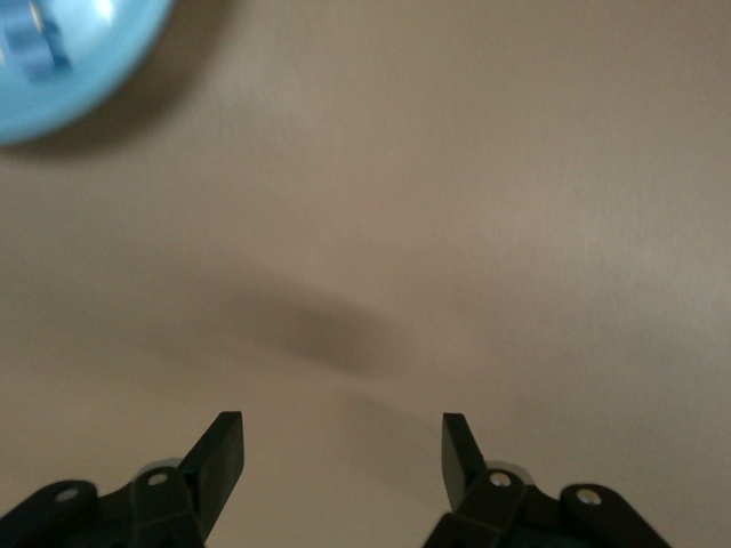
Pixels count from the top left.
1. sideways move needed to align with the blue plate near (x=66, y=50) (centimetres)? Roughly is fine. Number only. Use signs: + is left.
11
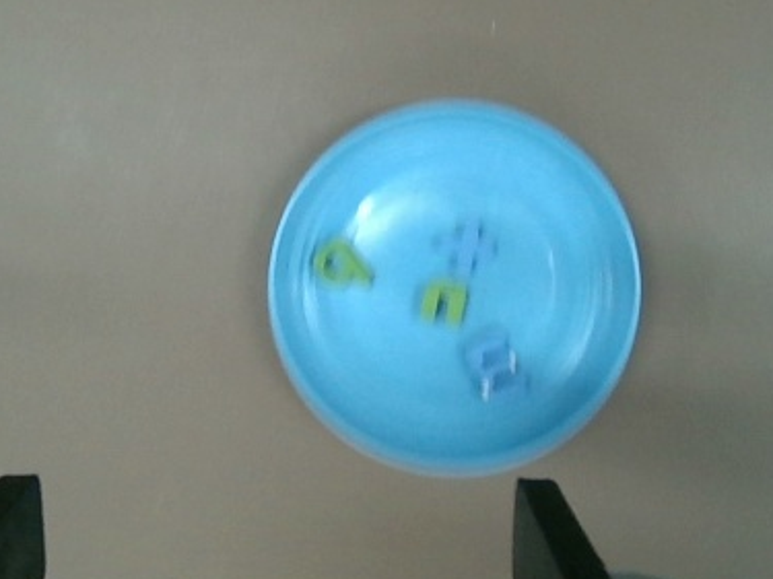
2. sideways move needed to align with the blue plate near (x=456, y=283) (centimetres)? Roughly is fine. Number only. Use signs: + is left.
-8
